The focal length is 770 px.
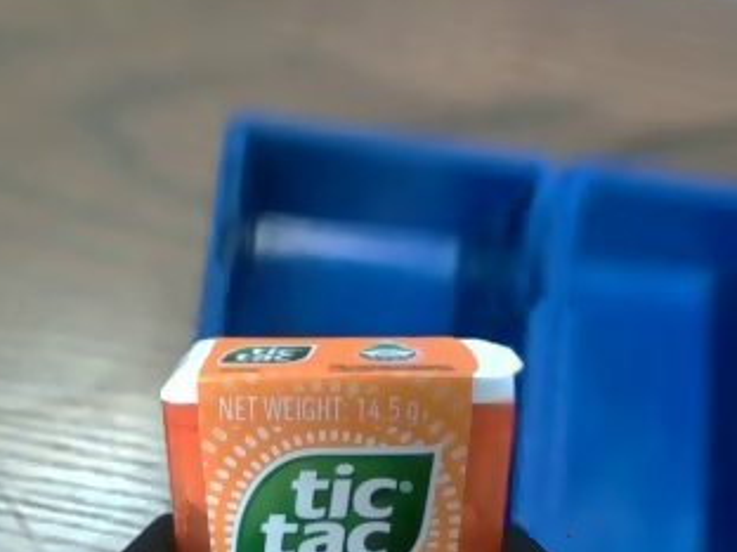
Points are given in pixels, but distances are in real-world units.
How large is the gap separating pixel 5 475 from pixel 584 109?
0.271 metres

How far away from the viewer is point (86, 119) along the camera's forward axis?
299 mm

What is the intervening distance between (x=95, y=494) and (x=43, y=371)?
0.049 meters

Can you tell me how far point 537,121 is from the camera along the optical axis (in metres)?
0.325

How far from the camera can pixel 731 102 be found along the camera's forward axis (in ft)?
1.108

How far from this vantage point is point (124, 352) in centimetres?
28.3

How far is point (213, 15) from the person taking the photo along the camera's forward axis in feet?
1.035

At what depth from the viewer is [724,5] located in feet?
1.139

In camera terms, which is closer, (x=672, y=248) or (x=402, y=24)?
(x=672, y=248)

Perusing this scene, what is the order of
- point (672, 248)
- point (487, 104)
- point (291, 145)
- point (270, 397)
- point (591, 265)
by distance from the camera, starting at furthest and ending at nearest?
1. point (487, 104)
2. point (591, 265)
3. point (672, 248)
4. point (291, 145)
5. point (270, 397)

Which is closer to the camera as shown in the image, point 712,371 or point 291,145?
point 291,145

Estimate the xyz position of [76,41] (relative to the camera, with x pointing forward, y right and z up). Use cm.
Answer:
(30.5, -11.9, 9.6)

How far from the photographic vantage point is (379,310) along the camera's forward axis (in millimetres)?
294

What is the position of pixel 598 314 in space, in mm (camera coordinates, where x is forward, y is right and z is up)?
(304, 89, -15)

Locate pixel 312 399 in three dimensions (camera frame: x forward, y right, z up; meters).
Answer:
(0.077, -0.006, -0.013)

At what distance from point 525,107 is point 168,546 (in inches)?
10.76

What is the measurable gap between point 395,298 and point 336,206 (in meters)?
0.047

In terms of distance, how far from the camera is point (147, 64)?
0.307m

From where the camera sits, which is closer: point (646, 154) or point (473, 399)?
point (473, 399)

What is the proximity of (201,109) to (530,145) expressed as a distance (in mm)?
136

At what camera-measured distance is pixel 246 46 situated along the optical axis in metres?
0.315

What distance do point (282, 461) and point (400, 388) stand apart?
0.014 m

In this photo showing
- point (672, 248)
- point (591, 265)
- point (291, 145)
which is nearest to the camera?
point (291, 145)
